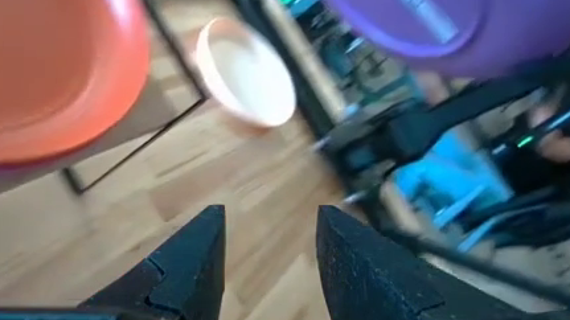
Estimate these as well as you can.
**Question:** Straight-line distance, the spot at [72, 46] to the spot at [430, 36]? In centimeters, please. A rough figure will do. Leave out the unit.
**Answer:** 20

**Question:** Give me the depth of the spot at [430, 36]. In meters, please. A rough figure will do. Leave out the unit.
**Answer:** 0.23

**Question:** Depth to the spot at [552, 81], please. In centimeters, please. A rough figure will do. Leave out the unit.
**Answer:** 25

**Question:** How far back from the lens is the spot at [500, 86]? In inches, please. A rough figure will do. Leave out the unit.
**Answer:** 23

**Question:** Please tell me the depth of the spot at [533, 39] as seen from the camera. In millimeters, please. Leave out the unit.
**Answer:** 215

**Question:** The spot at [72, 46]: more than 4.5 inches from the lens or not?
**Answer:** Yes

